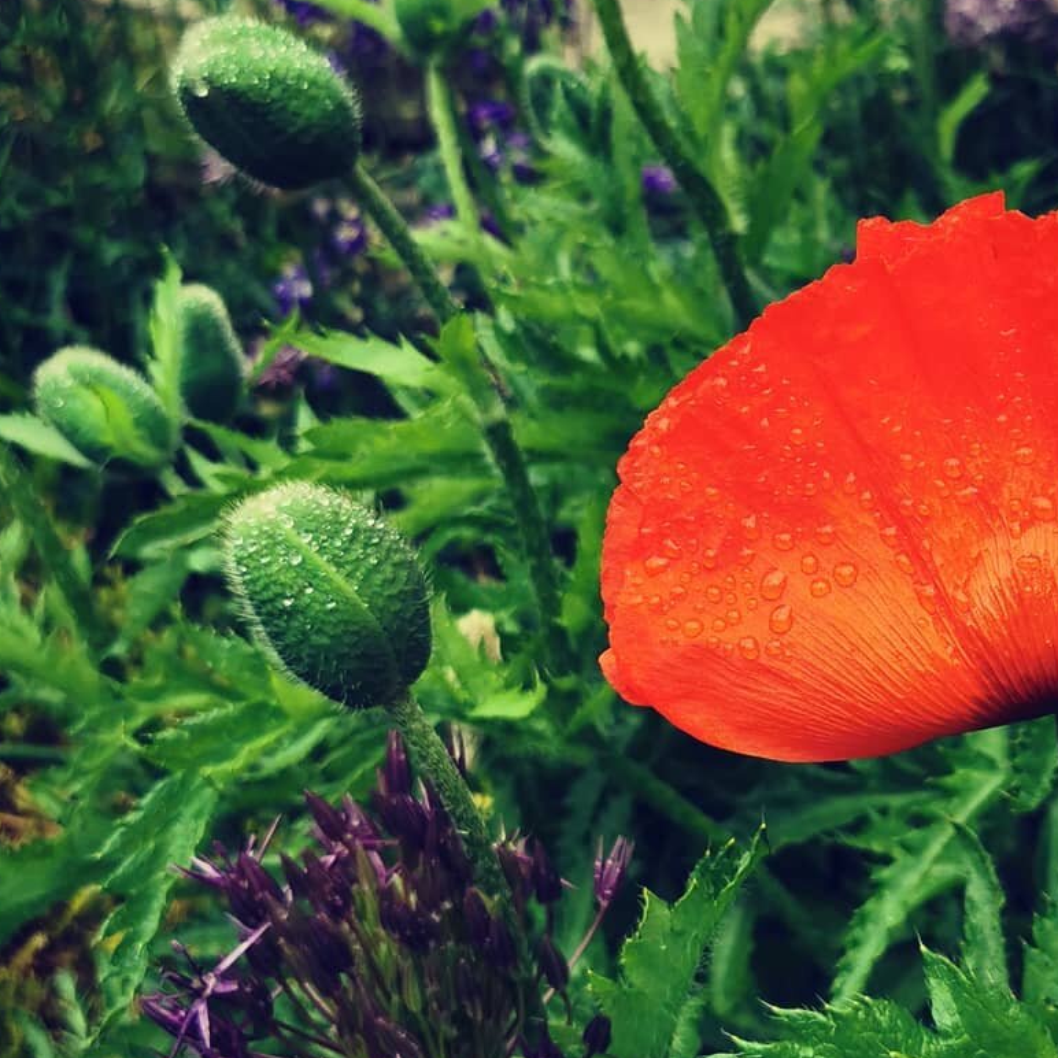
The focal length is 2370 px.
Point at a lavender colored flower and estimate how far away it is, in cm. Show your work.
Position in the image: (391, 995)
Edge pixels: (143, 1003), (600, 1016)
Size in pixels = sqrt((600 - 143)^2 + (1016 - 1003)^2) = 457 px
Actual size ≈ 7.4 cm
Distance from the camera = focal length * actual size / size in pixels = 2370 * 7.4 / 457 = 38.4 cm
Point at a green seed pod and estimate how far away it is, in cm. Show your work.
Position in the image: (330, 591)
Edge pixels: (254, 496), (409, 688)
Size in pixels = sqrt((409 - 254)^2 + (688 - 496)^2) = 247 px
Actual size ≈ 3.7 cm
Distance from the camera = focal length * actual size / size in pixels = 2370 * 3.7 / 247 = 35.5 cm
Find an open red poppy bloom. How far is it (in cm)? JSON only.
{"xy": [1012, 510], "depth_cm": 28.0}
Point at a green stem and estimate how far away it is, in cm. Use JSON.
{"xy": [628, 52], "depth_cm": 44.2}
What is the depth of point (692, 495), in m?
0.287
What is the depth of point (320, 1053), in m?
0.381
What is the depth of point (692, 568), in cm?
28.8
